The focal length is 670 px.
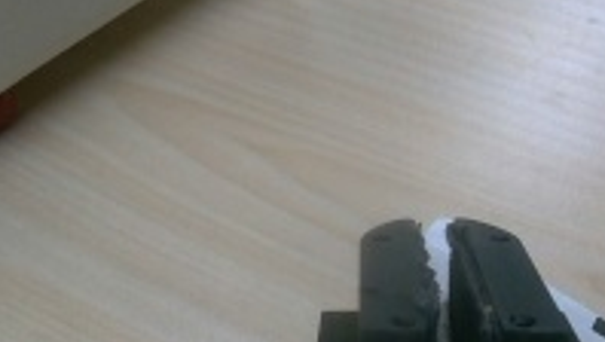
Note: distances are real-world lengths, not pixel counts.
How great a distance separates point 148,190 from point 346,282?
0.057 m

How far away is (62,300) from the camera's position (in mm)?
148

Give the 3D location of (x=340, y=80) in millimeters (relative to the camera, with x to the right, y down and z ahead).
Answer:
(12, -27, 204)

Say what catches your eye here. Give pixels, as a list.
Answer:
- white packet (579, 316)

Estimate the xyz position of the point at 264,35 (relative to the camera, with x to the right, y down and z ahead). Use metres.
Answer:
(-0.012, -0.043, 0.222)

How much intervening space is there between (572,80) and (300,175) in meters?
0.094

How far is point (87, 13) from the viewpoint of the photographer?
18.7 cm

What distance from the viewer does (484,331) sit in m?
0.075

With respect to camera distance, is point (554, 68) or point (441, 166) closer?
point (441, 166)

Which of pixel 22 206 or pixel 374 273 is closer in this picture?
pixel 374 273

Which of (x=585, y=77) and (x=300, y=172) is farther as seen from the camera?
(x=585, y=77)

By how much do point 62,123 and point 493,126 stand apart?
0.120 m

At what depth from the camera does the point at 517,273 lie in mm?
86

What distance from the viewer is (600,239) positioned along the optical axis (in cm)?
15.8

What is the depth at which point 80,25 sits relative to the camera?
0.186m

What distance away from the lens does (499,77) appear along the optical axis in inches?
8.05

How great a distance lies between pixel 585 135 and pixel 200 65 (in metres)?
0.116

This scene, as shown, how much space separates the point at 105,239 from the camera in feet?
0.527
